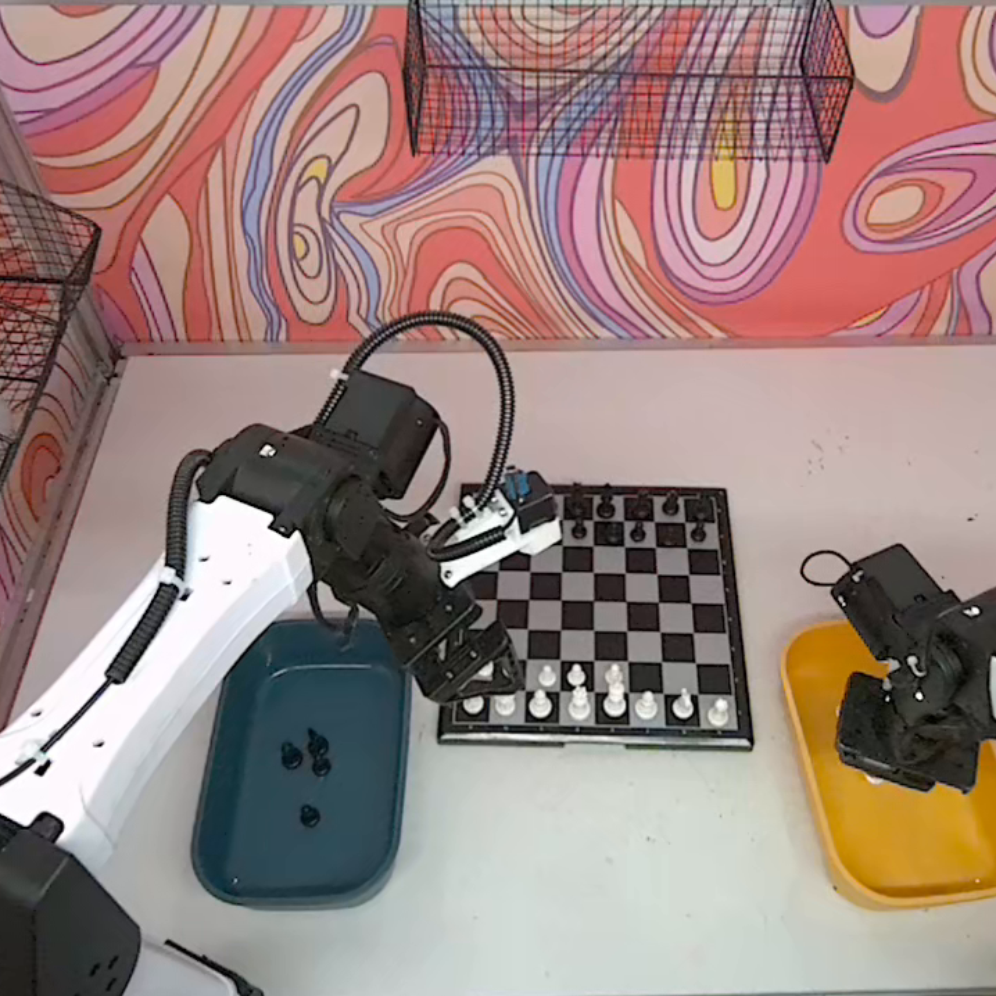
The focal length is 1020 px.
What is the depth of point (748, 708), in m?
0.925
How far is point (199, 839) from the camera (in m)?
0.798
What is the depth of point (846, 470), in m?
1.132
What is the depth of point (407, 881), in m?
0.845
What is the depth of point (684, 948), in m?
0.819
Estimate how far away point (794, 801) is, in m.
0.886
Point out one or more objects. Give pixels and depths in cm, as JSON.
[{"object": "black pieces in teal tray", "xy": [319, 755], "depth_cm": 89.2}]
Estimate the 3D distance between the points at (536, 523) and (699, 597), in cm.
35.9
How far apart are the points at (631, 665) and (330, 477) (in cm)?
48.8
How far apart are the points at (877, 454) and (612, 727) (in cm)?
45.8
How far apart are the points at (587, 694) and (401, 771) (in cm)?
17.5
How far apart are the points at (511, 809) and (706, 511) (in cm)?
36.1
